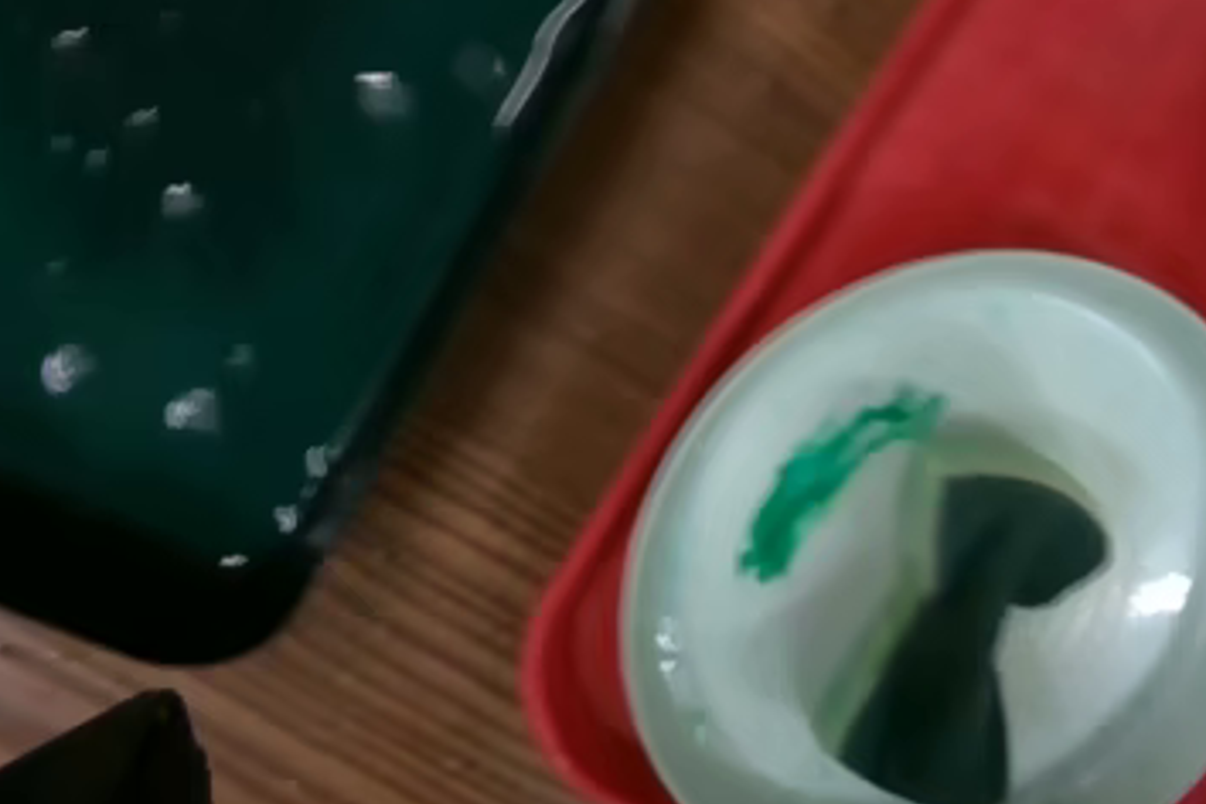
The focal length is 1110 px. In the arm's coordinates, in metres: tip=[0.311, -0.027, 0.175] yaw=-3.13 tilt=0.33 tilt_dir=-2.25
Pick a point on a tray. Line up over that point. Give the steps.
Tray: at (1180, 11)
Where the gripper would land: (595, 348)
Error right in the image: about 0.150 m
Error up in the image: about 0.085 m
Image right, in the arm's axes = (cos(yaw), sin(yaw)) = (cos(-3.13), sin(-3.13)) = (-1.000, -0.012)
Image up, in the arm's axes = (-sin(yaw), cos(yaw)) = (0.012, -1.000)
Move = error right * image right + error up * image up = 0.150 * (-1.000, -0.012) + 0.085 * (0.012, -1.000) = (-0.149, -0.087) m
Goal = tip + move = (0.311, -0.027) + (-0.149, -0.087) = (0.162, -0.114) m
Distance to move = sqrt((-0.149)^2 + (-0.087)^2) = 0.173 m
Lined up before the move (within 0.02 m)? 0.173 >= 0.02, so no
